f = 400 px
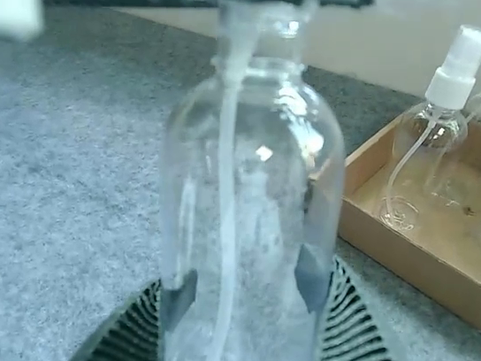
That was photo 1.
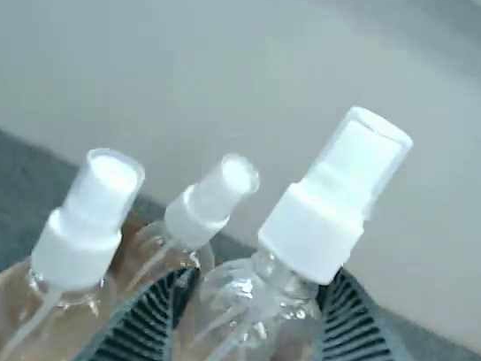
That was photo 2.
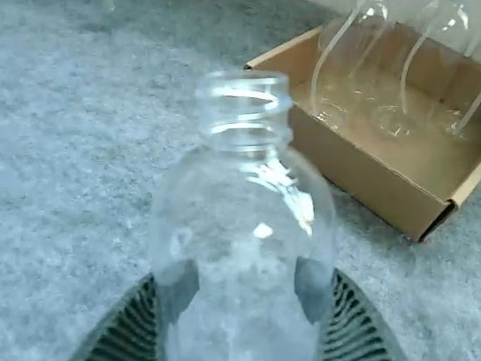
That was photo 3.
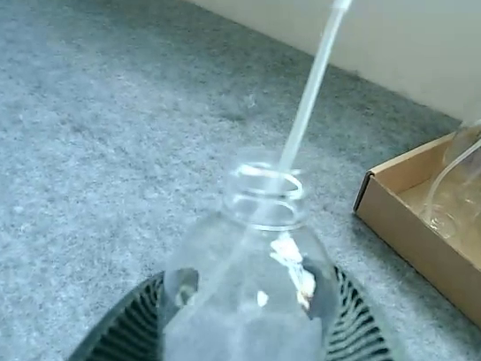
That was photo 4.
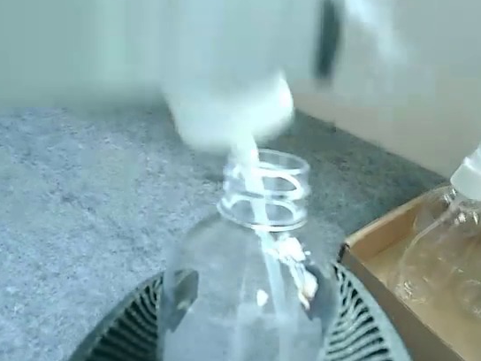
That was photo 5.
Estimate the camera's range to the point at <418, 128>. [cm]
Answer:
44.3 cm
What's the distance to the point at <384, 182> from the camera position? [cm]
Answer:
43.0 cm
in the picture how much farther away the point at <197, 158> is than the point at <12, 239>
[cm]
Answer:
10.5 cm
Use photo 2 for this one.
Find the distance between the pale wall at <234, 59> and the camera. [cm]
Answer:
28.7 cm
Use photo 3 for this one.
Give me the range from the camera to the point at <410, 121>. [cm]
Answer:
31.0 cm
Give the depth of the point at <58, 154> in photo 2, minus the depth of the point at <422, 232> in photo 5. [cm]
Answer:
7.2 cm
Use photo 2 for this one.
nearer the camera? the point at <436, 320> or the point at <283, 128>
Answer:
The point at <283, 128>
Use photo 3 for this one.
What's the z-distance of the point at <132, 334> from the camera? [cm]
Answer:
9.2 cm
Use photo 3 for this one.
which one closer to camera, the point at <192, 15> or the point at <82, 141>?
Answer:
The point at <82, 141>
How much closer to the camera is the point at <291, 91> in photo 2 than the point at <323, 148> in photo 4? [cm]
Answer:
8.0 cm
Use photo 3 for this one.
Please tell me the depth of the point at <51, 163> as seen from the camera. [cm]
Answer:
24.5 cm
